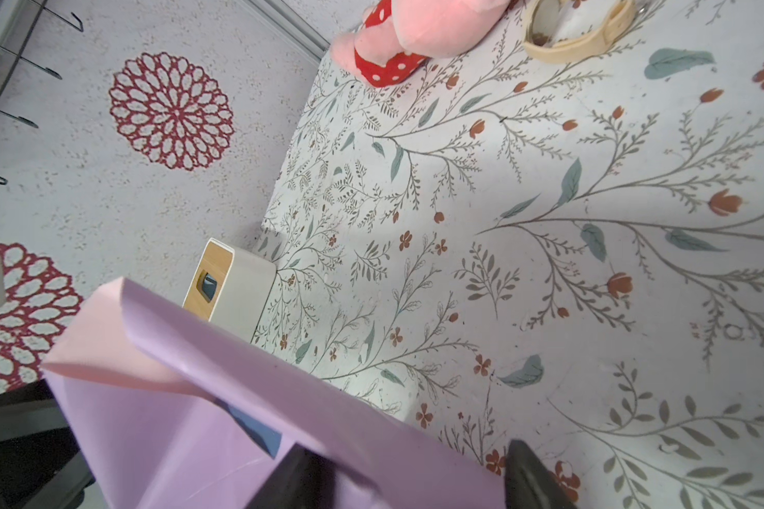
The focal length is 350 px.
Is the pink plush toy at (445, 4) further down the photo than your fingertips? No.
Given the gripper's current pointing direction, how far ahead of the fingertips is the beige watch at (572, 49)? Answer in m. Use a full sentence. The approach depth from the fingertips to the beige watch at (572, 49) is about 0.190 metres.
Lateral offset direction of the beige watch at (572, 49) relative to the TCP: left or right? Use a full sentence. The beige watch at (572, 49) lies to the gripper's right.
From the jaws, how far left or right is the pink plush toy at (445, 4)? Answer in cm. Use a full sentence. The left/right gap between the gripper fingers and the pink plush toy at (445, 4) measures 2.8 centimetres to the right.
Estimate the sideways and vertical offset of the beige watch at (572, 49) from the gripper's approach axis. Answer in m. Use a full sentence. To line the gripper up with the beige watch at (572, 49) in its own frame, it should move 0.104 metres to the right and 0.101 metres up.
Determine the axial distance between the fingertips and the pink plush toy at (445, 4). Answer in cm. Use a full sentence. In the pointing direction, the distance still to close between the jaws and the pink plush toy at (445, 4) is 25.7 centimetres.
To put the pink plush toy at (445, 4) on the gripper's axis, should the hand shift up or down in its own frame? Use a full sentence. In the gripper's own frame, the vertical direction toward the pink plush toy at (445, 4) is up.
